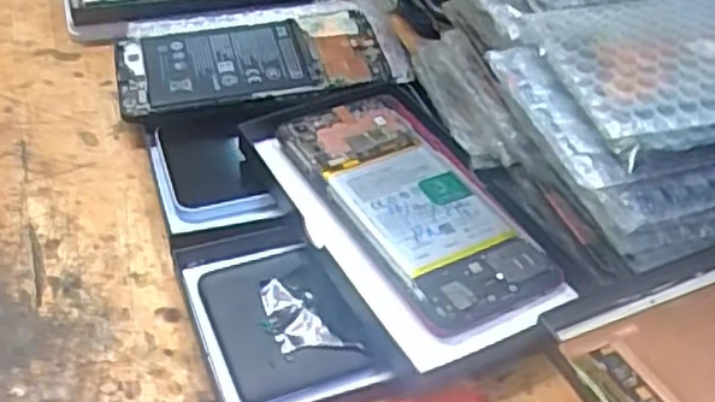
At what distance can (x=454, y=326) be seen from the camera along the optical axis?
1.154 ft

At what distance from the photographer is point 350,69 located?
46.8cm

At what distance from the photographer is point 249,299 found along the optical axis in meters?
0.367

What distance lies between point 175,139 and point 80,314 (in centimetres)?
12.6

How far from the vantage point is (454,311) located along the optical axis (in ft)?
1.143

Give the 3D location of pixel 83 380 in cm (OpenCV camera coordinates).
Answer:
(-12.1, 7.9, 33.3)

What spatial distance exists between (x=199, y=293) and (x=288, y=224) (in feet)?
0.193

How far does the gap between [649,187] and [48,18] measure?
40.7 cm

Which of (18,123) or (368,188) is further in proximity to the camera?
(18,123)

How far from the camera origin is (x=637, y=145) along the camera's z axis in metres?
0.308

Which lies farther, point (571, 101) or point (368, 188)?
point (368, 188)

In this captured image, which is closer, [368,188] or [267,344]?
[267,344]

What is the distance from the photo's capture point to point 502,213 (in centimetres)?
39.6

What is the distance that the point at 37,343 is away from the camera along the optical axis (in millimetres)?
343

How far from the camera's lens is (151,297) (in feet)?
1.223

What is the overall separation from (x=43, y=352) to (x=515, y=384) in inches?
8.40

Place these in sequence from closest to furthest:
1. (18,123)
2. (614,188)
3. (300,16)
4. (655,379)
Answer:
1. (655,379)
2. (614,188)
3. (18,123)
4. (300,16)

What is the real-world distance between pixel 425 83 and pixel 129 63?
183 mm

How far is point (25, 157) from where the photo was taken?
43.0cm

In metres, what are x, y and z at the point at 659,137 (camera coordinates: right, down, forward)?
(0.113, -0.024, 0.307)

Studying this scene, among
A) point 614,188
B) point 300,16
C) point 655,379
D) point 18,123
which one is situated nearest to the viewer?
point 655,379

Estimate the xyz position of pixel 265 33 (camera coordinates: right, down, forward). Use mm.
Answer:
(-58, -106, 483)

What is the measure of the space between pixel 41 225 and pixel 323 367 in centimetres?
16.9
